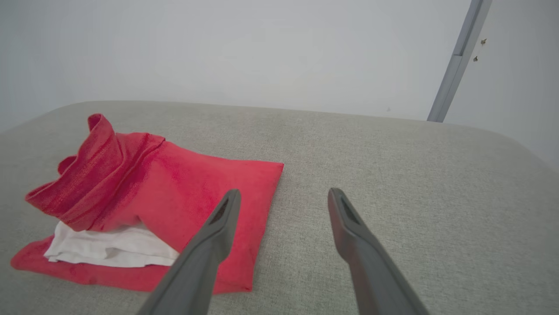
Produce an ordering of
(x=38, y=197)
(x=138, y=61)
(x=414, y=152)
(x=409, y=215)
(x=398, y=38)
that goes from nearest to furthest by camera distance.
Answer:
(x=38, y=197)
(x=409, y=215)
(x=414, y=152)
(x=398, y=38)
(x=138, y=61)

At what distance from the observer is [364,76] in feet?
1.811

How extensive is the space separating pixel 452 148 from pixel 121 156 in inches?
16.74

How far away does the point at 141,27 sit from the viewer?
59.0cm

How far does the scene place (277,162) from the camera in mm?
283

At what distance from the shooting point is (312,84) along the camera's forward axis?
0.591 meters

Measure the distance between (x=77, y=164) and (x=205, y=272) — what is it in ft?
0.550

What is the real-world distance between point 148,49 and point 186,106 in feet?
1.055

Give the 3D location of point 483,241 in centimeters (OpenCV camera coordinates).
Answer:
(18.9, 7.6, 19.3)

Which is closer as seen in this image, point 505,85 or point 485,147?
point 485,147

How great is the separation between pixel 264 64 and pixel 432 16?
39.9 cm

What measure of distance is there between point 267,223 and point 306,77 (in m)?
0.473

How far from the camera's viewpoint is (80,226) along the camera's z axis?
0.172 meters

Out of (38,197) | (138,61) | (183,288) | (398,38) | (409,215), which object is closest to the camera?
(183,288)

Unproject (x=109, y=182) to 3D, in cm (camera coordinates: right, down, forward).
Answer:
(-14.4, 2.0, 18.2)

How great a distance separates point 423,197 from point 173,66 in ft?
2.302

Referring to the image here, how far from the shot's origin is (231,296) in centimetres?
17.0

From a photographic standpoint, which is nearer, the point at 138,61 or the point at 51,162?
the point at 51,162

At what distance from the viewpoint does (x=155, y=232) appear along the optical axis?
158mm

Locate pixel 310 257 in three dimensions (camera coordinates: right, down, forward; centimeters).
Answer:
(2.8, 8.6, 18.8)

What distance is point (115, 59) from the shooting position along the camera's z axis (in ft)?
2.192

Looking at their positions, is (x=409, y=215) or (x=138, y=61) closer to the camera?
(x=409, y=215)

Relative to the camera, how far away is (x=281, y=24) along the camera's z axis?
1.714 ft
